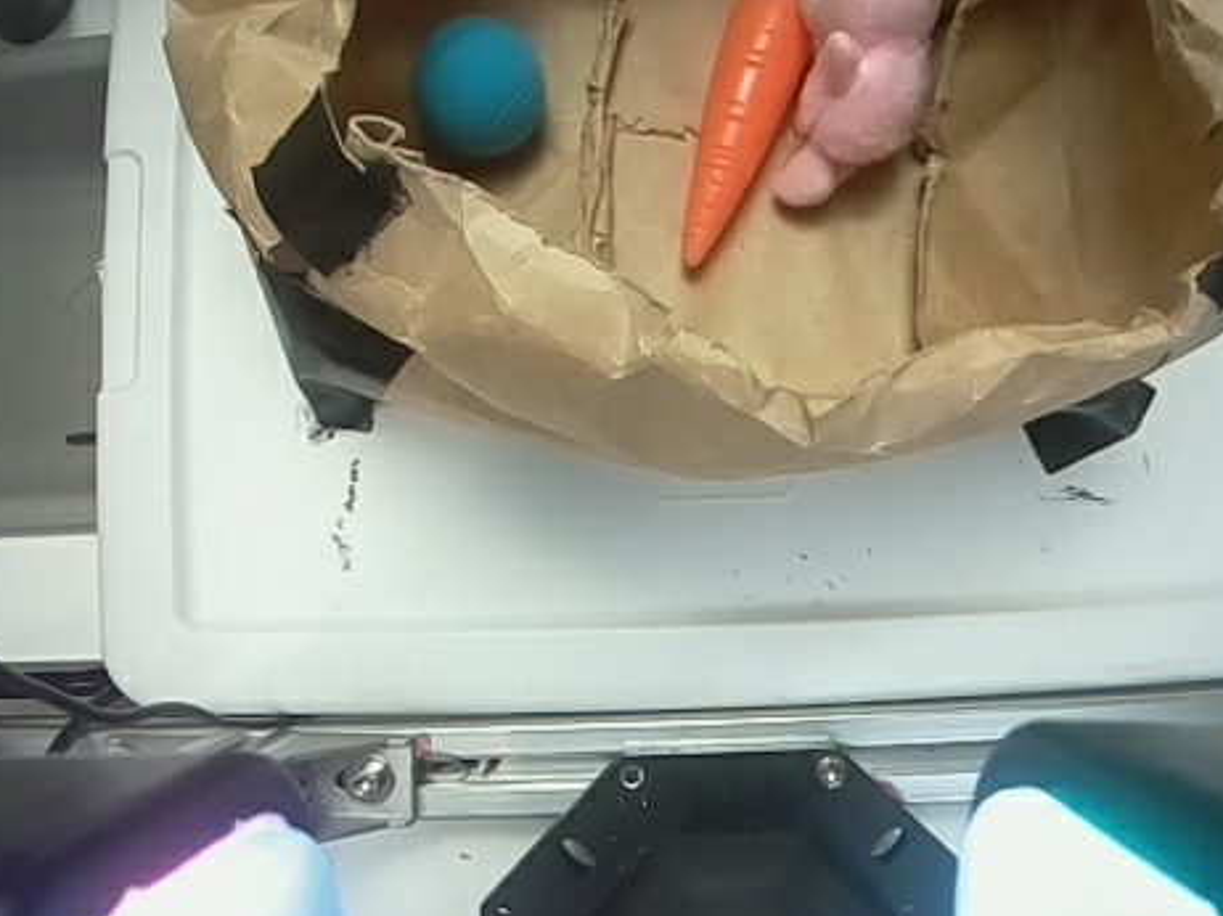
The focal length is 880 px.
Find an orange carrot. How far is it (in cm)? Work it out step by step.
Location: (739, 107)
Endpoints: (714, 68), (794, 95)
Size in the image = √((794 − 714)² + (95 − 68)²) = 84 px
Physical size ≈ 2.7 cm
Depth = focal length × physical size / size in the image = 880 × 2.7 / 84 = 28.3 cm
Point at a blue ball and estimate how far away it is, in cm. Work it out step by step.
Location: (477, 86)
Endpoints: (479, 17), (479, 160)
Size in the image = 160 − 17 = 143 px
Physical size ≈ 4.2 cm
Depth = focal length × physical size / size in the image = 880 × 4.2 / 143 = 25.8 cm
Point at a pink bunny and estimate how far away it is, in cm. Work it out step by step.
Location: (866, 46)
Endpoints: (808, 17), (930, 39)
Size in the image = √((930 − 808)² + (39 − 17)²) = 124 px
Physical size ≈ 3.6 cm
Depth = focal length × physical size / size in the image = 880 × 3.6 / 124 = 25.5 cm
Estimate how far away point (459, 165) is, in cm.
28.7
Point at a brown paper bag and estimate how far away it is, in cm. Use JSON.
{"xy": [607, 353], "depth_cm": 16.3}
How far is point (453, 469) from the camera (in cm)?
28.3
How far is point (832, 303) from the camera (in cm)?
28.7
